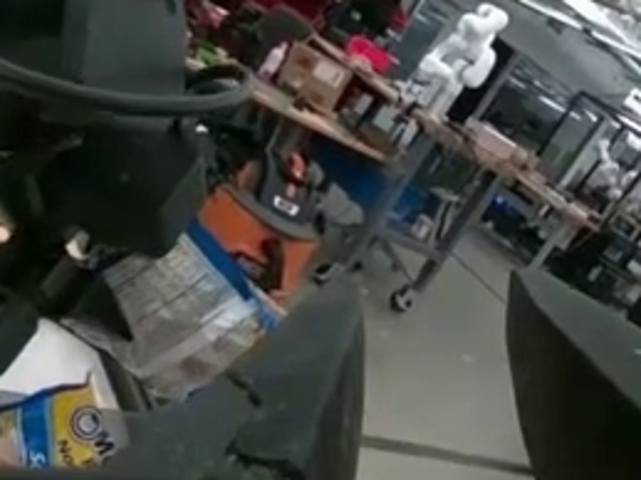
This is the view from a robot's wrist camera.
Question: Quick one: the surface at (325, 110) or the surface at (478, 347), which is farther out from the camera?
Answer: The surface at (478, 347).

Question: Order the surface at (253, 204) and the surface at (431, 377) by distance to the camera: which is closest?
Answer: The surface at (253, 204).

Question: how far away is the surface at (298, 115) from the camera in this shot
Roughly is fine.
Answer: 3.4 m.

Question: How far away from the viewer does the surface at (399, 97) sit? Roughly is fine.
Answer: 3.6 m.

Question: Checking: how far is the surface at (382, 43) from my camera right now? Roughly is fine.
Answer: 4.5 m.

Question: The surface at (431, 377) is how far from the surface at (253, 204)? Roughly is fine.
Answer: 1.3 m.

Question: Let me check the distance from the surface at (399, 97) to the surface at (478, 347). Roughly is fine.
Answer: 1.5 m.

